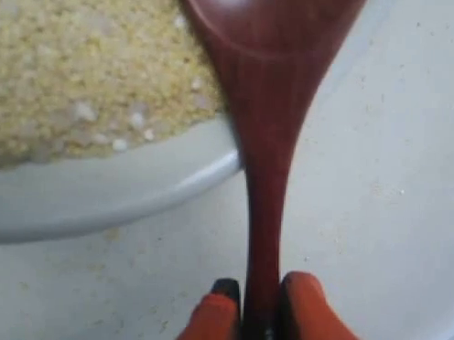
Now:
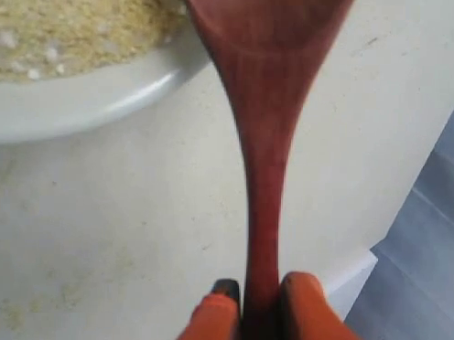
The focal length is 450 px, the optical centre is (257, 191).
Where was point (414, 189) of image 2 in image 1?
out of view
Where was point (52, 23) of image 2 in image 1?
[134, 85]
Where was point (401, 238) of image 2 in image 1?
out of view
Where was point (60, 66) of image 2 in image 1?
[148, 131]
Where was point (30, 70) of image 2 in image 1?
[115, 141]
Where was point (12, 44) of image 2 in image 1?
[91, 115]
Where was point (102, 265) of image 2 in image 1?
hidden
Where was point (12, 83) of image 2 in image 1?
[96, 158]
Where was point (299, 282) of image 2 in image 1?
on the gripper
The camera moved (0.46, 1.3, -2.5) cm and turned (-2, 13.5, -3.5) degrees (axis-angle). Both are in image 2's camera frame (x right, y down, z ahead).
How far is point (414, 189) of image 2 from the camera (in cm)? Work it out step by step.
Same point in image 1: out of view, so can't triangulate
Estimated depth ≈ 72.1 cm
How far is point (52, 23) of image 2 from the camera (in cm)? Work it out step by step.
Same point in image 1: (134, 85)
Lens distortion: small
Corrected for the turn = (134, 85) rotated by (2, -13.5, 3.5) degrees = (16, 45)
Shift in x = 16 − 52 = -36 px
Pixels from centre = 16 − 257 = -241 px
Depth = (focal length × move right − pixels from centre × move ahead) ÷ shift = (450 × 0.46 − (-241) × (-2.5)) ÷ (-36) = (207 − 602.5) ÷ (-36) = -395.5 ÷ (-36) = 11.0 cm
